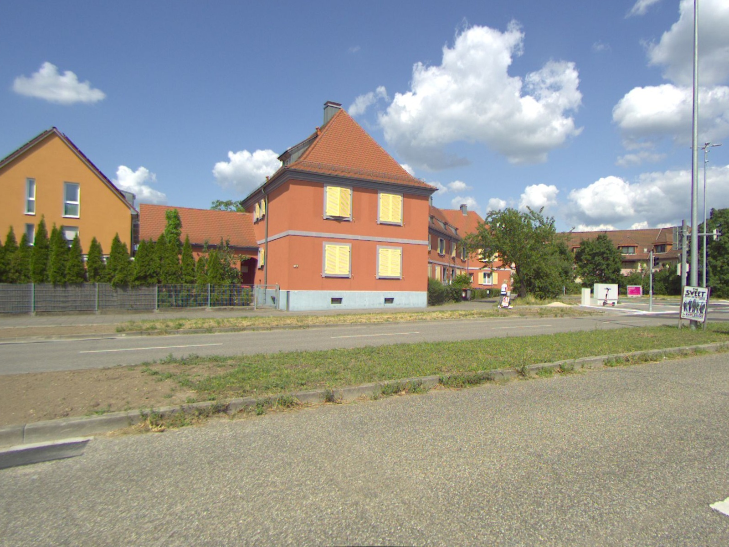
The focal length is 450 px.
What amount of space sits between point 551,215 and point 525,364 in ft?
86.9

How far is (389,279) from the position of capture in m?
23.7

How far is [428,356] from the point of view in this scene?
7.30m

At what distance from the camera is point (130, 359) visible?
8412mm

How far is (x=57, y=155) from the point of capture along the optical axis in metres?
30.3

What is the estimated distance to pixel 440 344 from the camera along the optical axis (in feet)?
28.8

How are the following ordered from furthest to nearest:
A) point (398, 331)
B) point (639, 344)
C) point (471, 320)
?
1. point (471, 320)
2. point (398, 331)
3. point (639, 344)

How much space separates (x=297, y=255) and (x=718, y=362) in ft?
54.6

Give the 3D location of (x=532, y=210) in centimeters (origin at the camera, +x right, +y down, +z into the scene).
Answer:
(1189, -430, 3145)

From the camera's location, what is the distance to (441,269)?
150 feet

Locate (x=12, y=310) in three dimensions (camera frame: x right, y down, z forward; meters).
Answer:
(-13.54, 1.35, 17.62)

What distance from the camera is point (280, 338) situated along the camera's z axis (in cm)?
1204

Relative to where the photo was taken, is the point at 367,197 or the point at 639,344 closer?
the point at 639,344

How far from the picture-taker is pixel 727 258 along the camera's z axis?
57604mm

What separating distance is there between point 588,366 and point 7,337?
14240mm

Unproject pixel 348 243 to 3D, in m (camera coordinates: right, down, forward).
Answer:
(-0.76, -1.47, 22.55)

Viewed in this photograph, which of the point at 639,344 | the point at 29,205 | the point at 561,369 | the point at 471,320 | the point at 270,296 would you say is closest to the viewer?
the point at 561,369

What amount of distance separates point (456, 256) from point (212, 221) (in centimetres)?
3075

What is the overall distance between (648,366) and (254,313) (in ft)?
44.7

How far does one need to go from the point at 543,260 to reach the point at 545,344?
929 inches

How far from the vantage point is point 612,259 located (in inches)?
2766

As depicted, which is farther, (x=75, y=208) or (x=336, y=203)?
(x=75, y=208)

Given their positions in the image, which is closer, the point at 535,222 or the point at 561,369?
the point at 561,369
